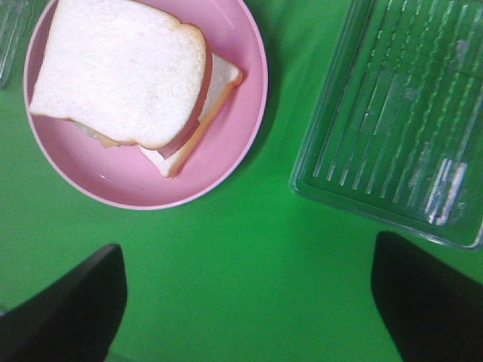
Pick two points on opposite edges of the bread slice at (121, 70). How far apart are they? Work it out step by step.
Physical size ≈ 13.1 cm
Edges: (45, 50), (206, 94)
Size in the image = sqrt((206 - 45)^2 + (94 - 50)^2) = 167 px
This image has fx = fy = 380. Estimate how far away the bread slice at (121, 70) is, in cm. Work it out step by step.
Distance = focal length * physical size / size in the image = 380 * 13.1 / 167 = 29.8 cm
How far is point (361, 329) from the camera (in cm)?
31.3
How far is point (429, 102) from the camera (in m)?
0.299
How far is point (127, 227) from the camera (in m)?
0.345
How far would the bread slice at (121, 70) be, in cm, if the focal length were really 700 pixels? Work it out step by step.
Distance = focal length * physical size / size in the image = 700 * 13.1 / 167 = 54.9 cm
